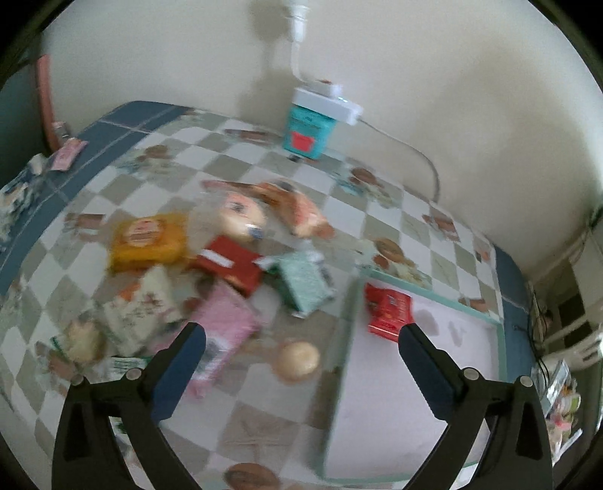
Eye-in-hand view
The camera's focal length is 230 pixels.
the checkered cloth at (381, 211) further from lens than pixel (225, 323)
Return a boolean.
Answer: true
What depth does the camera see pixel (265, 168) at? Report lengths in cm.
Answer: The camera is 35.9 cm from pixel (265, 168).
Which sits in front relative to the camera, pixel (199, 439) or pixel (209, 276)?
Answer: Pixel (199, 439), by the look of it.
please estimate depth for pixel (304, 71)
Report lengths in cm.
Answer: I'd estimate 32.1 cm.
